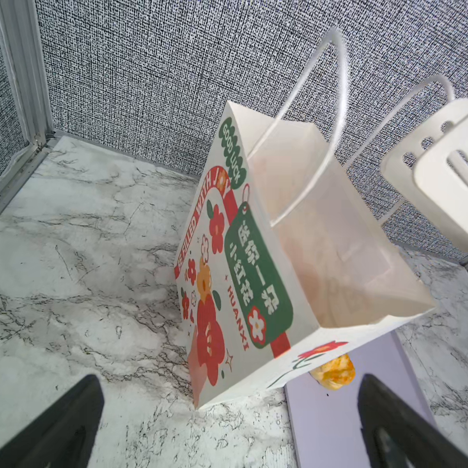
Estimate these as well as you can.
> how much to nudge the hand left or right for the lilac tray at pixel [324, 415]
Roughly 14.2 cm to the right for the lilac tray.
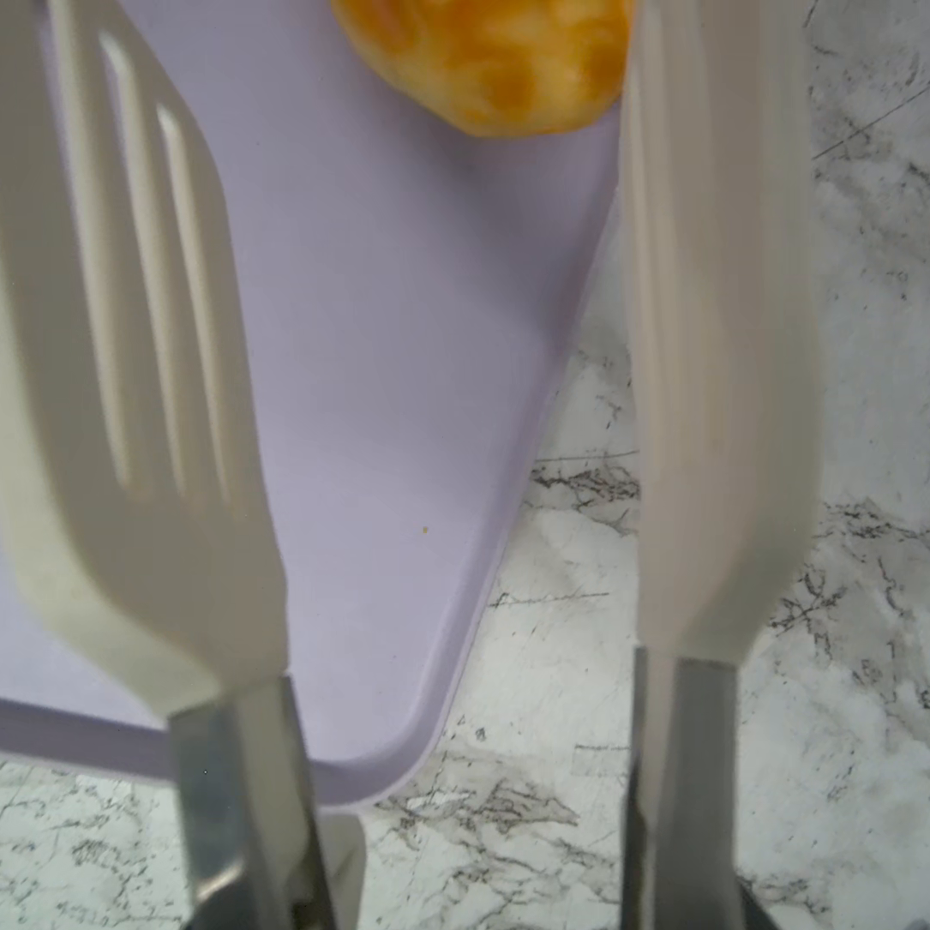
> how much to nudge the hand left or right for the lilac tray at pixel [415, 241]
Roughly 2.4 cm to the left for the lilac tray.
